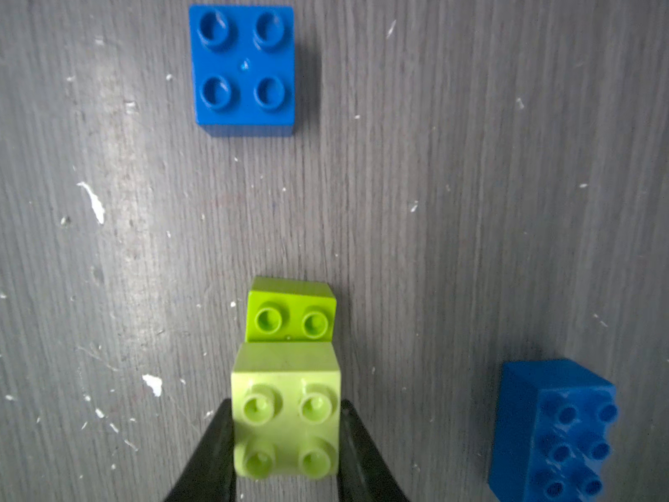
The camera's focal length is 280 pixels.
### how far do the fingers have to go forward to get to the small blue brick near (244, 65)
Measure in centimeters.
3.8 cm.

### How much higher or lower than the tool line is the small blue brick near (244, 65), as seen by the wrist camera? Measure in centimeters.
9.7 cm up.

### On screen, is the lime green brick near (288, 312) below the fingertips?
No.

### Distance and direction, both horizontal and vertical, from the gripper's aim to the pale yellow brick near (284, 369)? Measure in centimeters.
0.4 cm to the left and 2.4 cm up.

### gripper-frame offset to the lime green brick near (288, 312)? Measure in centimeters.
0.3 cm to the left, 2.7 cm up and 1.6 cm forward.

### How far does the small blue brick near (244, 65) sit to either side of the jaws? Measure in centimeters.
1.6 cm to the left.

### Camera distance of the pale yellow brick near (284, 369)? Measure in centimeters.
8.1 cm.

